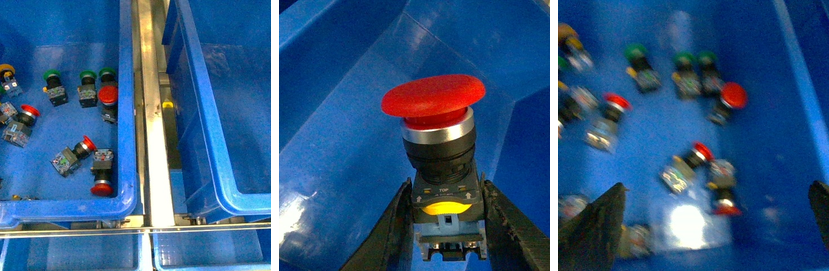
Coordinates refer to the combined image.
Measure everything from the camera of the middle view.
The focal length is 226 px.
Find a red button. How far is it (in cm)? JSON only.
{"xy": [437, 121], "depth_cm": 7.9}
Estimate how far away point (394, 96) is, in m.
0.08
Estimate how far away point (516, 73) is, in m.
0.46
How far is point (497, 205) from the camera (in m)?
0.08
